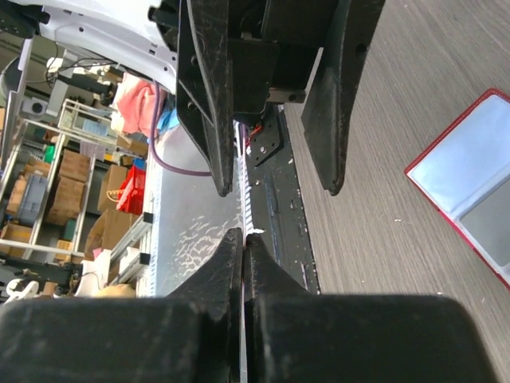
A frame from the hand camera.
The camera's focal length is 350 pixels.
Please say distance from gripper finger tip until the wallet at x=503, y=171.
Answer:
0.231 metres
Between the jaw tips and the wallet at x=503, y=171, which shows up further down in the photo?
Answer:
the jaw tips
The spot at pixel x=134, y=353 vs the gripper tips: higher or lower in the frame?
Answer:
lower
